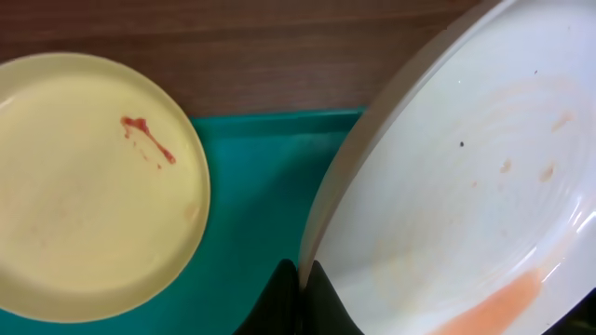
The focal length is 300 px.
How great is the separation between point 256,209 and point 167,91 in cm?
12.3

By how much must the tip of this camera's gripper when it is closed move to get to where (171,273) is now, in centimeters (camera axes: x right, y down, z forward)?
(-9.5, 4.5, 13.1)

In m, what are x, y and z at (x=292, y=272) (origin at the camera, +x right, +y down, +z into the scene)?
(-0.002, 0.029, 0.083)

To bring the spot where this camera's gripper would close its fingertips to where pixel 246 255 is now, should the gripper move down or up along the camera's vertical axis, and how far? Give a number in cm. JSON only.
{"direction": "down", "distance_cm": 3.6}

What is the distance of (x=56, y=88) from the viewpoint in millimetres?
220

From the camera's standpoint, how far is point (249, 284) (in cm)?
24.3

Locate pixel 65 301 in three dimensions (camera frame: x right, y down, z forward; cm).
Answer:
(-17.5, 9.9, 22.3)

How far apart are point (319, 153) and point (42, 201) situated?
0.713 ft

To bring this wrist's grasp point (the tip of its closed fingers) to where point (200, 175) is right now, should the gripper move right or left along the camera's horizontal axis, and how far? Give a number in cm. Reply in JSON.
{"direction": "left", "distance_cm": 7.4}

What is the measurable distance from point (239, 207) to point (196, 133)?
6.9 centimetres

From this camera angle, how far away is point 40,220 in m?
0.227

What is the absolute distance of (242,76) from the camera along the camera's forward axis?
25.5 cm

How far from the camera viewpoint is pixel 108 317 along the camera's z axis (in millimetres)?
231

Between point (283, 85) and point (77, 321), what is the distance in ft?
0.776

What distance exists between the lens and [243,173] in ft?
0.813

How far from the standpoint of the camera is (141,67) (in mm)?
249

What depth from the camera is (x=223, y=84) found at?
25.3 cm

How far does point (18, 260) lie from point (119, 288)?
79 millimetres

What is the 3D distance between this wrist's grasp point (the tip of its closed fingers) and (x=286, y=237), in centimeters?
15.4

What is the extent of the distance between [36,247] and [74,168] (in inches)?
2.61

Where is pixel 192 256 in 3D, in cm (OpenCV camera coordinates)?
(-8.6, 7.0, 24.0)

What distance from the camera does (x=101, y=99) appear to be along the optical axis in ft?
0.733
